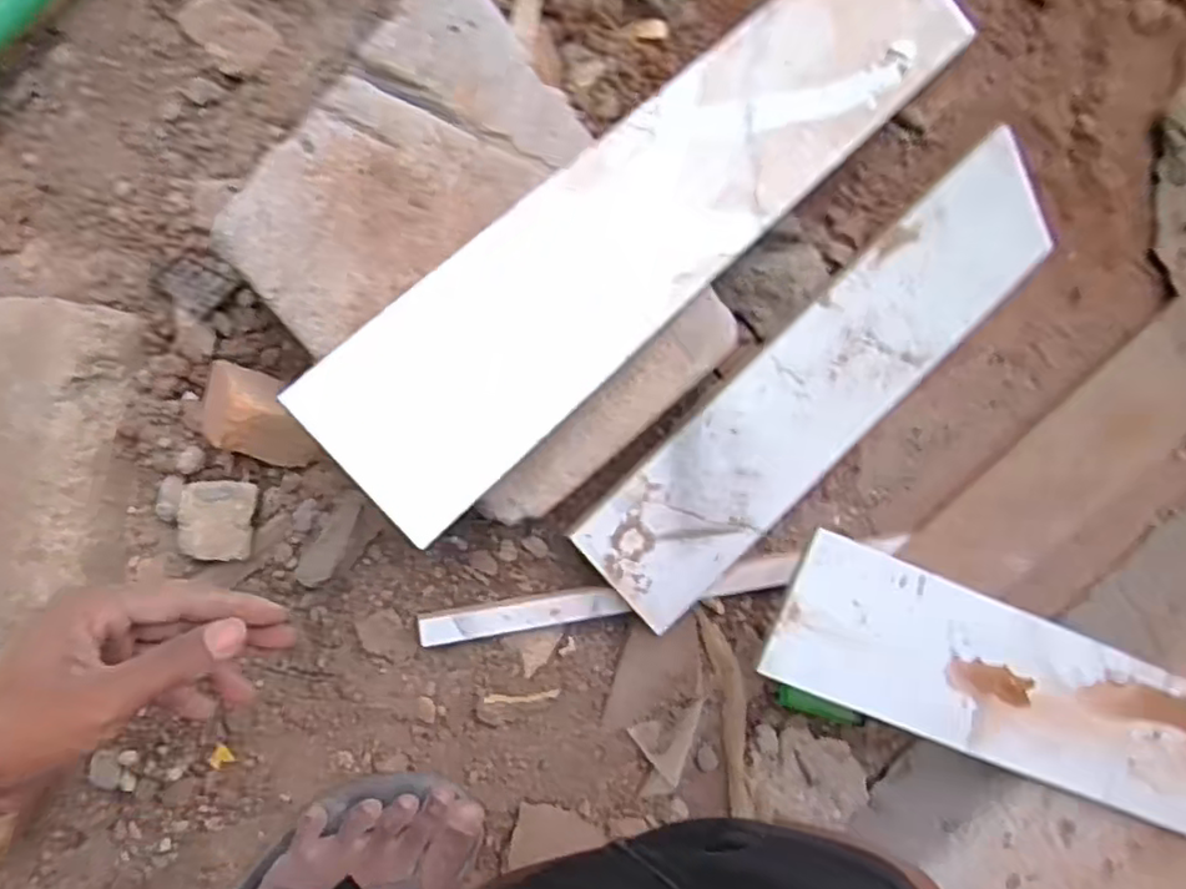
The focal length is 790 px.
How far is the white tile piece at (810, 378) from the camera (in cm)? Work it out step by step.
Edge pixels: (613, 591), (1032, 185)
True size ≈ 37.9 cm
Size in pixels = sqrt((1032 - 613)^2 + (591 - 185)^2) = 583 px
Depth = focal length * true size / size in pixels = 790 * 37.9 / 583 = 51.4 cm
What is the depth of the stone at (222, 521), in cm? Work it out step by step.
Edge pixels: (175, 516), (254, 516)
True size ≈ 4.7 cm
Size in pixels = 254 - 175 = 79 px
Depth = focal length * true size / size in pixels = 790 * 4.7 / 79 = 47.0 cm
